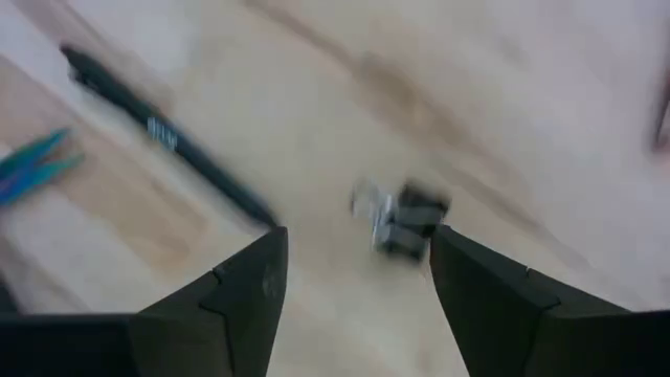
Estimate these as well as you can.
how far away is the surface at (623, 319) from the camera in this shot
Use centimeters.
5 cm
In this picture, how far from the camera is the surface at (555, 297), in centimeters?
6 cm
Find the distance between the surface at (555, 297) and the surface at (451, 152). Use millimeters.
96 mm
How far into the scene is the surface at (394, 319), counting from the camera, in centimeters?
16 cm
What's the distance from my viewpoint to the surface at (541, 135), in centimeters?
14 cm
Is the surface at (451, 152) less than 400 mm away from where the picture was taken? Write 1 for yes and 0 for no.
1
